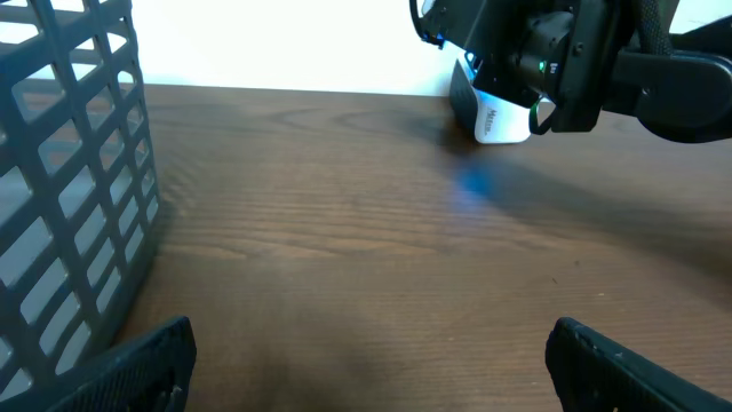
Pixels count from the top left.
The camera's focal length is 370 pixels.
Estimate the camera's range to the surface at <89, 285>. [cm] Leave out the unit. 18.3
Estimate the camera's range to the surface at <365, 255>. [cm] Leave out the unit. 31.5
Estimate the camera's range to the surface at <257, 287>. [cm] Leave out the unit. 27.7
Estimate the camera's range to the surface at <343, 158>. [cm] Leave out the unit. 43.0
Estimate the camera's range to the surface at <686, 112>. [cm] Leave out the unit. 19.2
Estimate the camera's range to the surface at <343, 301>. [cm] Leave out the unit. 27.6
